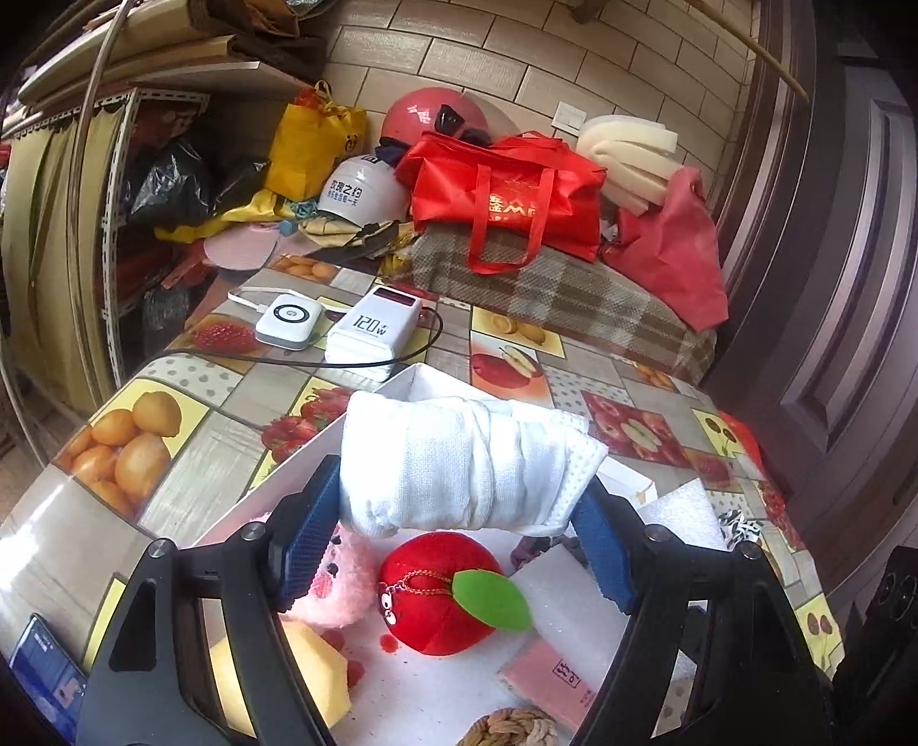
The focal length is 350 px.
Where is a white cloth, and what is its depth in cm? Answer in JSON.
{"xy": [451, 462], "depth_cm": 9.1}
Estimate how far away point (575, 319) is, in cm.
69.8
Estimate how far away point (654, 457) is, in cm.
38.1
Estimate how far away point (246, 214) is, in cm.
62.5
